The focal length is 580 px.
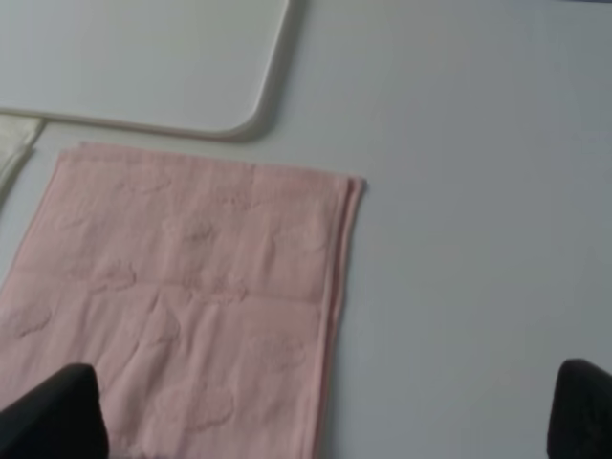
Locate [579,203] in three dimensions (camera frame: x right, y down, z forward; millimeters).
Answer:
(203, -22, 442)

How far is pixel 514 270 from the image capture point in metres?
0.41

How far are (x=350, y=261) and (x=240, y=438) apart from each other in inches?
5.54

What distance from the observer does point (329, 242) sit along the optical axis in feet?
1.39

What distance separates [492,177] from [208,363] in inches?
10.02

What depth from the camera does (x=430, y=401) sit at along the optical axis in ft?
1.21

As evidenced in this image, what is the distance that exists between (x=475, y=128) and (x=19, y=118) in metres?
0.38

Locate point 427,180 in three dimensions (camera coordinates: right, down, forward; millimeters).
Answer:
(93, -40, 452)

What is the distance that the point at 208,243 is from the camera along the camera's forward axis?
0.42m

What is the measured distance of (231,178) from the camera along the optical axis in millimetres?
454

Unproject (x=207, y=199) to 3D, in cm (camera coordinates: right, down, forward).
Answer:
(-7.7, -2.5, 44.4)

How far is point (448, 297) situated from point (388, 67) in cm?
22.0

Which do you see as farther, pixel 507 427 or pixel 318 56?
pixel 318 56

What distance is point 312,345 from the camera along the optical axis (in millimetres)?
385

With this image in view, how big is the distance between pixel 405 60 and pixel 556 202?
0.586ft

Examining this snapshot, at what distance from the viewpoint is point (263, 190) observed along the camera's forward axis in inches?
17.63

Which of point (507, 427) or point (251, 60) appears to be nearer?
point (507, 427)

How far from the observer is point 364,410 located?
0.37 metres

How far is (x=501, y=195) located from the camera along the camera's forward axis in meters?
0.45

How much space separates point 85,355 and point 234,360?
9.8 centimetres
